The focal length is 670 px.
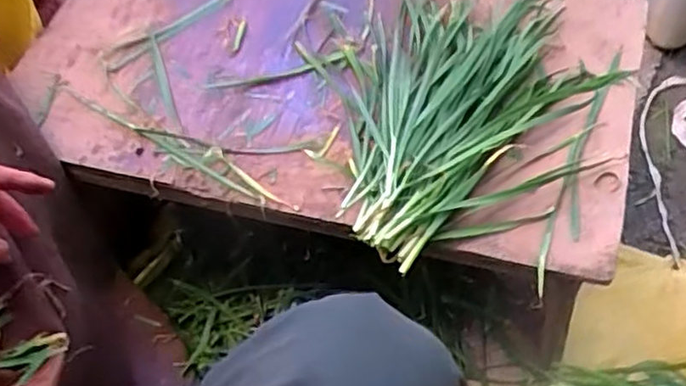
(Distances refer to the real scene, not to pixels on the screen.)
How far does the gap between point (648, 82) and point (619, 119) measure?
1.469 ft

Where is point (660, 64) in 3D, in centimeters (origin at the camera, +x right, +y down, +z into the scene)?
(51.3, -20.8, 104.0)

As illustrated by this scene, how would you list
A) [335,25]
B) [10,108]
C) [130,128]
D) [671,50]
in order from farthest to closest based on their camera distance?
1. [671,50]
2. [335,25]
3. [130,128]
4. [10,108]

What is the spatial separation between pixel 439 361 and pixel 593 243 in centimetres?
28.3

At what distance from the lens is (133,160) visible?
25.72 inches

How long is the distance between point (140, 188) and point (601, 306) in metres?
0.567

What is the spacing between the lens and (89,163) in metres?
0.663

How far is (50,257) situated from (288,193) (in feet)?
0.675

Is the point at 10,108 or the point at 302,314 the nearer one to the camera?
the point at 302,314

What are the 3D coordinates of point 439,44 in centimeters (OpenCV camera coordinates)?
(10.0, -15.1, 68.4)

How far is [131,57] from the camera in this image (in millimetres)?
735

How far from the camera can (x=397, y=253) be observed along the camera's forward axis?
56.0 cm

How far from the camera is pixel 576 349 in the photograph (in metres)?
0.800

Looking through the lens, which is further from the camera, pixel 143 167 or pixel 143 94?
pixel 143 94

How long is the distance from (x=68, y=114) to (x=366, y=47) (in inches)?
11.88

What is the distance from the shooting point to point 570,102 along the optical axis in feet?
2.131

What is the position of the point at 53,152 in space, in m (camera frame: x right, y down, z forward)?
(-0.263, -0.036, 0.656)

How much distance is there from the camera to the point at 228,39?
733 millimetres

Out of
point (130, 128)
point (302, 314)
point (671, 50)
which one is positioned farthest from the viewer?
point (671, 50)

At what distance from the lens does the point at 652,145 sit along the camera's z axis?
0.983 metres

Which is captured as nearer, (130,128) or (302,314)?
(302,314)

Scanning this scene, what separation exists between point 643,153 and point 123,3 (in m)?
0.731

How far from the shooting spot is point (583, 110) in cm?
65.2
